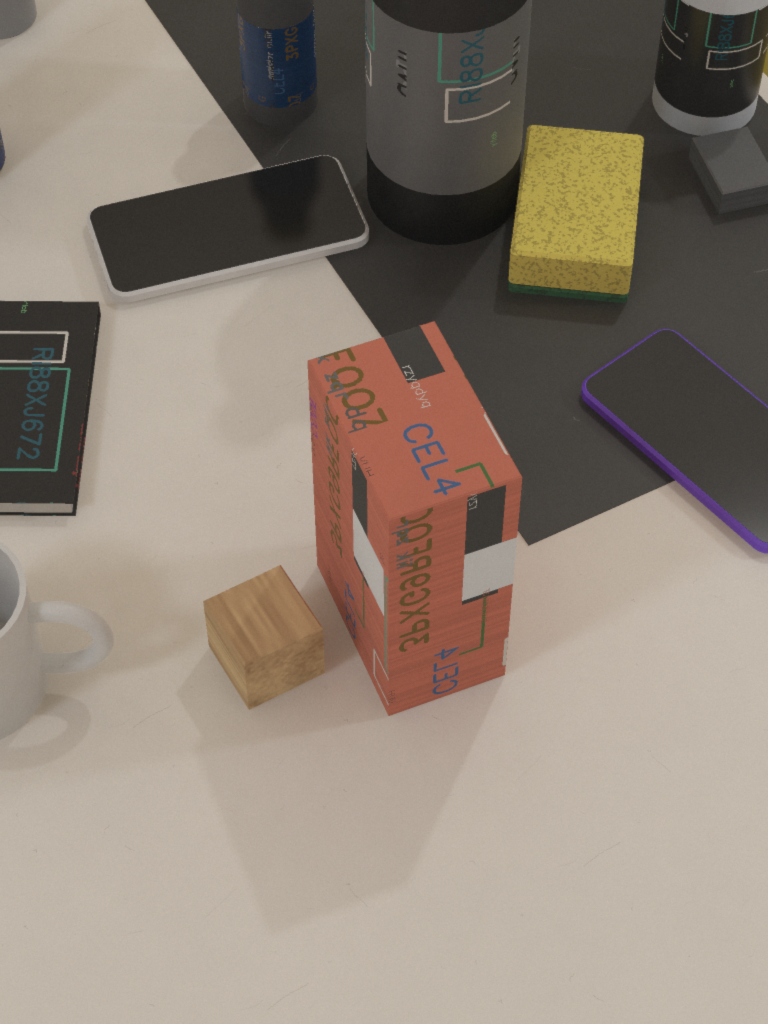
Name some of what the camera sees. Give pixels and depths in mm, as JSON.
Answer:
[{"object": "phone", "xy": [226, 228], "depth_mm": 1170}]

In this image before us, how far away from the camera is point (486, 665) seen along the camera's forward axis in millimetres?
989

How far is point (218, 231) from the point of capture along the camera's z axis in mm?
1169

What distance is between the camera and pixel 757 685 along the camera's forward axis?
3.285 feet

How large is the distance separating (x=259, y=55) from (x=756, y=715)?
1.582ft

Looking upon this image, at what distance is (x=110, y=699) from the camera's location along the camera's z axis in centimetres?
99.7

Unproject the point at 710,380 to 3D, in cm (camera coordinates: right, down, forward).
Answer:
(17.5, -7.0, 110.3)

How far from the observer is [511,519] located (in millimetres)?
898

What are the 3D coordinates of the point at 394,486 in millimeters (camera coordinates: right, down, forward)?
(4, -11, 872)

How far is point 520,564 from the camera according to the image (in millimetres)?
1044

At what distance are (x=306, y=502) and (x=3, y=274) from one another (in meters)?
0.237

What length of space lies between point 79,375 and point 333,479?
222mm

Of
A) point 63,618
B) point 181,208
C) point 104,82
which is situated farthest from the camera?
point 104,82

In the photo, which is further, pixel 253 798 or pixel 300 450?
pixel 300 450

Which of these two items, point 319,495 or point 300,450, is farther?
point 300,450

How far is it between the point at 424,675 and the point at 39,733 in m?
0.187

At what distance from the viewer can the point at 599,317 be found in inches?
44.92

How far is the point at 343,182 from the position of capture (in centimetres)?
119.2
